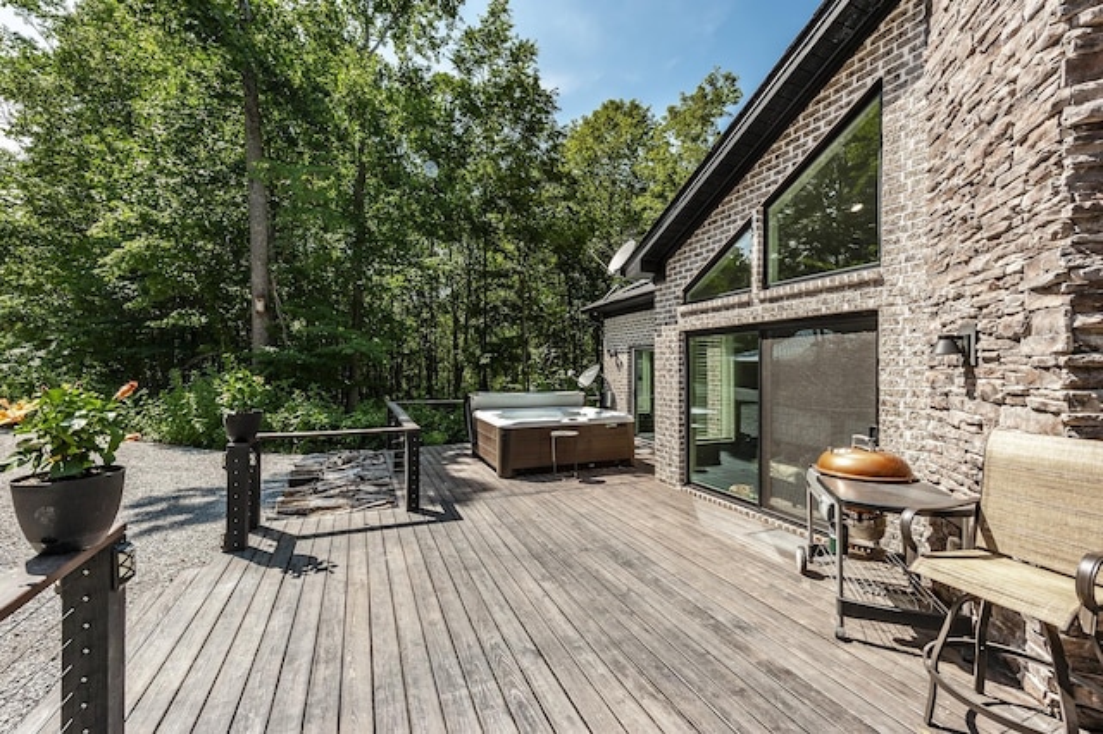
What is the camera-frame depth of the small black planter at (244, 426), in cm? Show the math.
Edge pixels: (222, 417), (262, 417)
Actual span across the line of sight ≈ 34.3 cm
Span in the image = 262 − 222 = 40 px
Focal length ≈ 480 px
Depth = focal length × actual span ÷ span in the image = 480 × 34.3 ÷ 40 = 411.6 cm
